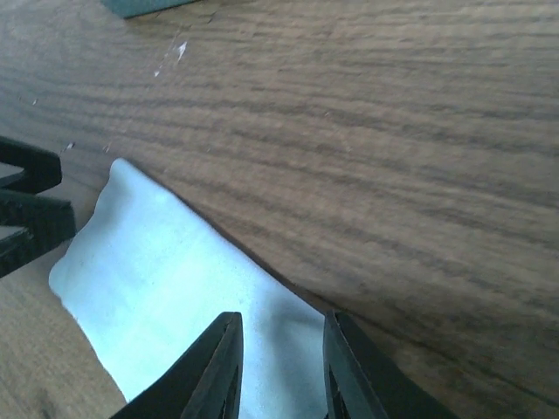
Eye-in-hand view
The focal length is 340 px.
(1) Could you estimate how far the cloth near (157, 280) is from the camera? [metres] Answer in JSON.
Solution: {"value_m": 0.134}
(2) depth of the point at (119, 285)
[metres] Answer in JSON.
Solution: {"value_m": 0.143}
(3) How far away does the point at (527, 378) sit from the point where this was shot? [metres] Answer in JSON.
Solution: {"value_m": 0.078}
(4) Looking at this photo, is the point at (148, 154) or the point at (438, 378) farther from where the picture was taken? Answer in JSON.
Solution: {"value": "point at (148, 154)"}
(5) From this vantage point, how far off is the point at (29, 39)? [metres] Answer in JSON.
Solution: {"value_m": 0.267}
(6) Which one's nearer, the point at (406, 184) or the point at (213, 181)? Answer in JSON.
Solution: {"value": "point at (406, 184)"}
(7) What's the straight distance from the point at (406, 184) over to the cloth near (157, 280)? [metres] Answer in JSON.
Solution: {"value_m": 0.099}
